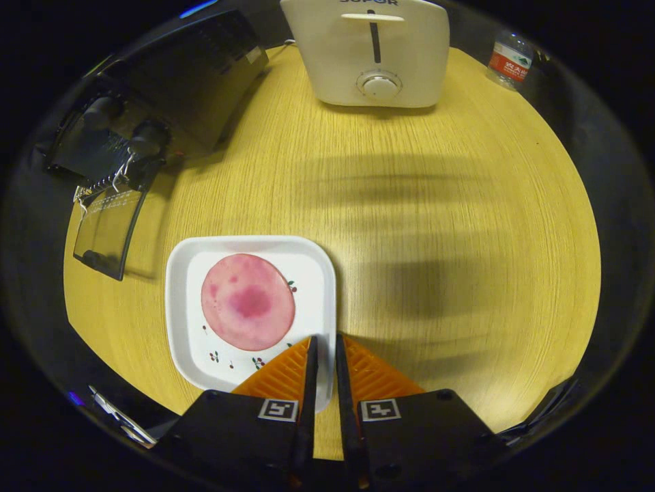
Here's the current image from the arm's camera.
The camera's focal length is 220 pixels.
Seen from the camera, the round wooden tabletop near (449, 240) lies at a depth of 14.2 centimetres.
The z-distance from the camera to the white square plate near (186, 321) is 15.9 centimetres.
The camera is separated from the spot at pixel (394, 322) by 13.7 centimetres.
The image puts the spot at pixel (319, 288) at a depth of 15.0 centimetres.
The spot at pixel (378, 172) and the spot at pixel (151, 214) differ in depth, and the closer of them is the spot at pixel (378, 172).
Looking through the camera, the spot at pixel (284, 193) is about 17.0 centimetres away.
